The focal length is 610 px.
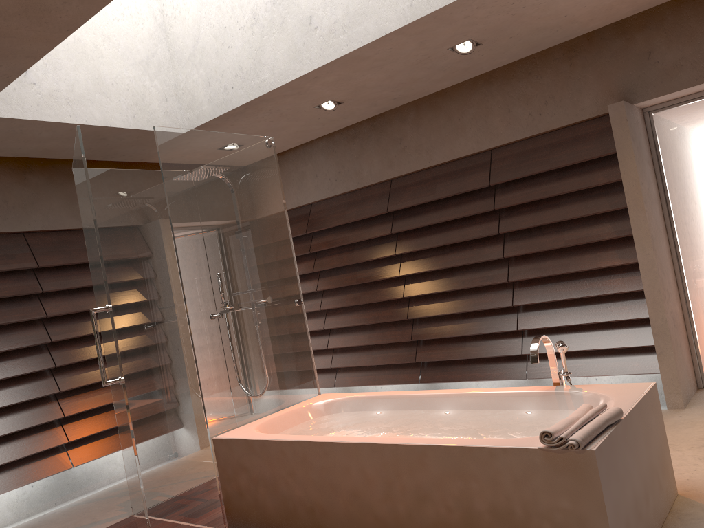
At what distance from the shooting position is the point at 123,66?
4263mm

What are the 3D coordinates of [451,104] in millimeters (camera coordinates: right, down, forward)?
(803, -1286, 4928)

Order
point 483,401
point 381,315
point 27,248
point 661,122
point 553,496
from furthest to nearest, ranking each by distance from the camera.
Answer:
point 381,315, point 27,248, point 661,122, point 483,401, point 553,496

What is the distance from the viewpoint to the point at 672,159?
4.24 m

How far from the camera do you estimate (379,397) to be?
3.55 m

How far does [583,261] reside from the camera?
14.3 feet

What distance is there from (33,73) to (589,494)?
379 centimetres

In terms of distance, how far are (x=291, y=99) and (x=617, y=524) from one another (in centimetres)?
326

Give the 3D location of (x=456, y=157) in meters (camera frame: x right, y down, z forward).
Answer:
(0.84, -0.86, 4.94)

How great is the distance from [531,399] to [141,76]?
134 inches

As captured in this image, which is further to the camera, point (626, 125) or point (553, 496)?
point (626, 125)

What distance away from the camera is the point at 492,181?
4.69 metres

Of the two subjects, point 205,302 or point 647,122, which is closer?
point 205,302

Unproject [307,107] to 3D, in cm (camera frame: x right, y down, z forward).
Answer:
(-33, -116, 451)

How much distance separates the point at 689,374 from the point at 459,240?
1875 millimetres

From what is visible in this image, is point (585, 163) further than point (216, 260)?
Yes

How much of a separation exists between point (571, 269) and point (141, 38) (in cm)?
352

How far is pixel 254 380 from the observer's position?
3.54 meters

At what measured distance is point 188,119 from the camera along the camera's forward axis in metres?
4.53

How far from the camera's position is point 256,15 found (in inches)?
158

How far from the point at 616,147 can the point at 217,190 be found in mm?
2553

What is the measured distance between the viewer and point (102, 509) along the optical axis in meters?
4.02

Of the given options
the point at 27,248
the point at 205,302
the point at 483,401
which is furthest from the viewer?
the point at 27,248
